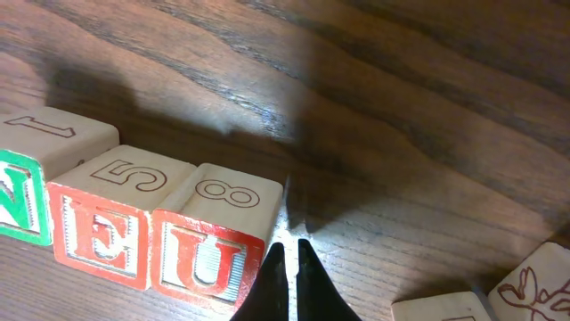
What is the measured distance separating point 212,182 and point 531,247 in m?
0.105

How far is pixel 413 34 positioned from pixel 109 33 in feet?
0.292

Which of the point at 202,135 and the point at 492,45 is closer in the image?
the point at 492,45

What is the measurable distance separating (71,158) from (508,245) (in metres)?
0.138

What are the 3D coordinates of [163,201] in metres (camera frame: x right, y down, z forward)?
(-0.033, 0.011, 0.079)

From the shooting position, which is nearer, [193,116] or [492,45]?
[492,45]

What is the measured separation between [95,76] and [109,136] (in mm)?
20

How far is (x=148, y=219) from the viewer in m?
0.075

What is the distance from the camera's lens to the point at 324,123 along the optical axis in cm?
8.8

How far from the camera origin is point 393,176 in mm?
91

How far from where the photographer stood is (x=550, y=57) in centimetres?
7.3

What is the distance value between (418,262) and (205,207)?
7.7 cm

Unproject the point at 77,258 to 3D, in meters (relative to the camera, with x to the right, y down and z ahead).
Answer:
(-0.060, 0.029, 0.083)

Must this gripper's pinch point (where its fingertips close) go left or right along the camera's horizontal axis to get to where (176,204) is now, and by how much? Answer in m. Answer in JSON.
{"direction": "left", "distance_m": 0.028}

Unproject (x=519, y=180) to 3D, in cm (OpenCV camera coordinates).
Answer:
(7.1, 0.6, 8.5)

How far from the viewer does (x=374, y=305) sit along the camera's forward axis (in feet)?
0.369

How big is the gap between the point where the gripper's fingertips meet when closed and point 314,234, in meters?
0.017

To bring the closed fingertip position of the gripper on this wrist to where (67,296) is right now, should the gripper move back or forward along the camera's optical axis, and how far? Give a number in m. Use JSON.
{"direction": "forward", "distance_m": 0.047}

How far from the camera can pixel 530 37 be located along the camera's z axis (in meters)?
0.072

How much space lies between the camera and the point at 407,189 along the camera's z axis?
0.092 meters

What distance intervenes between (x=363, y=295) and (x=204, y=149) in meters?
0.082

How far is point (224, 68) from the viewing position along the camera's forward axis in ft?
0.284

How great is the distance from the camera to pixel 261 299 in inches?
2.41

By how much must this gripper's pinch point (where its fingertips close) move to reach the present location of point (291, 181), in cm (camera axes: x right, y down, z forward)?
(0.3, -2.7, 0.3)
